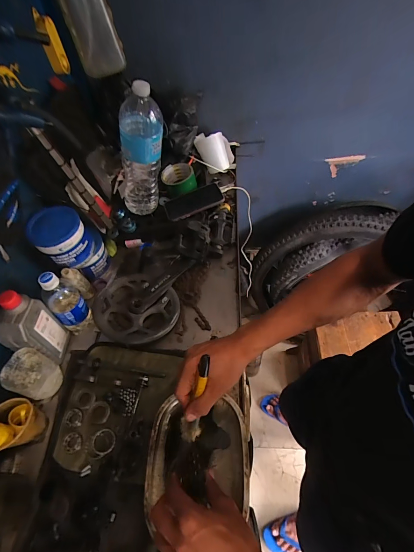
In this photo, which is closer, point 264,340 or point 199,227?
point 264,340

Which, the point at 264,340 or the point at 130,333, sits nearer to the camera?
the point at 264,340

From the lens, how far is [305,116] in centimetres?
84.2

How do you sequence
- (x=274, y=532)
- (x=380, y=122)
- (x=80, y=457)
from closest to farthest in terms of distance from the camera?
(x=80, y=457) → (x=380, y=122) → (x=274, y=532)

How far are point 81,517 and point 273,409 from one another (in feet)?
3.148

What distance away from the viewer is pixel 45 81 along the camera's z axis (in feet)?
2.123

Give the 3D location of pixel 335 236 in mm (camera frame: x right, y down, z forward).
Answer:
(469, -146, 1062)

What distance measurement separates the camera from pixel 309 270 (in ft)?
3.810

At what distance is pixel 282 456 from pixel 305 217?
38.74 inches

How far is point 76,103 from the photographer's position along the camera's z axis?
2.471 feet

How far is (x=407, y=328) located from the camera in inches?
10.19

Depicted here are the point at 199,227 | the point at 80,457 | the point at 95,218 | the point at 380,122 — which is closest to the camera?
the point at 80,457

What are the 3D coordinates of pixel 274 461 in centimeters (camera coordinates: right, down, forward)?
(27.1, 74.5, 116.5)

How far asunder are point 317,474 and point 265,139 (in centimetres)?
89.8

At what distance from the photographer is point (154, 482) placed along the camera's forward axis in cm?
44.4

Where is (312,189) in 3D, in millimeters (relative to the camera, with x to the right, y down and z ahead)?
(405, -330, 1111)

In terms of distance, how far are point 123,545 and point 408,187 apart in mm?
1313

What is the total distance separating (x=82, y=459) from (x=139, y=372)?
0.162 metres

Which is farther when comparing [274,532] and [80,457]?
[274,532]

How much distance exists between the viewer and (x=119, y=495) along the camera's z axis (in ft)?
1.499

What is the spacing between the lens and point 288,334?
1.404 ft

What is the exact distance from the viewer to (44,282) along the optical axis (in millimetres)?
521

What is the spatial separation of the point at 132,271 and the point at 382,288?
1.655 feet
